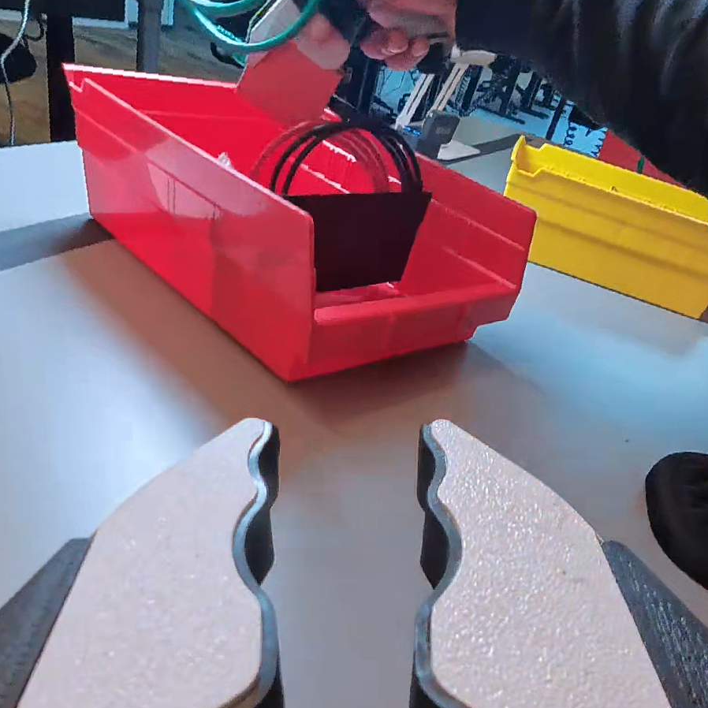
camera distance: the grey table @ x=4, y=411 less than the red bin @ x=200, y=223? Yes
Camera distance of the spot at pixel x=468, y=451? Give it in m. 0.113 m
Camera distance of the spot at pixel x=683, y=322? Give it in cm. 68.7 cm
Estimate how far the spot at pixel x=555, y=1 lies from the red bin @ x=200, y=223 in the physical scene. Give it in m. 0.255 m
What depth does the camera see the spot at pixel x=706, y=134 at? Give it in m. 0.390 m
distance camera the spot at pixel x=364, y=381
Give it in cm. 42.0 cm
